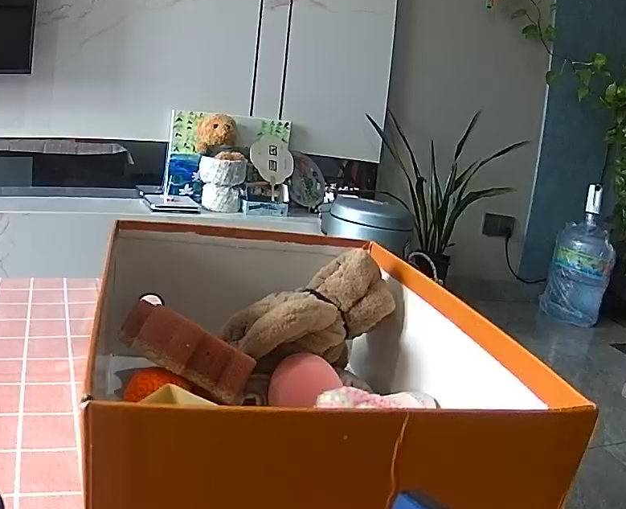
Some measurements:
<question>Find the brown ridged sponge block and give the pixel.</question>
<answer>(186,343)</answer>
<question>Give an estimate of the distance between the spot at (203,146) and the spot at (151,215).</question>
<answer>30.9 centimeters</answer>
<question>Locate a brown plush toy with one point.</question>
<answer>(315,311)</answer>
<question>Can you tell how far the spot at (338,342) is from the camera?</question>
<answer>42.2 centimeters</answer>
